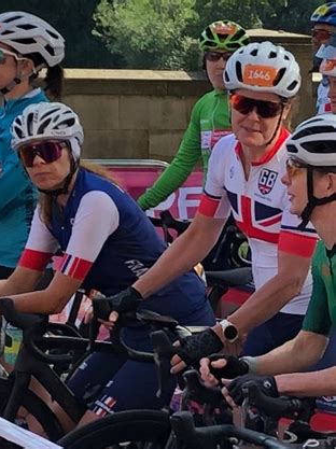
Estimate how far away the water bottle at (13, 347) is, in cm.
560.5
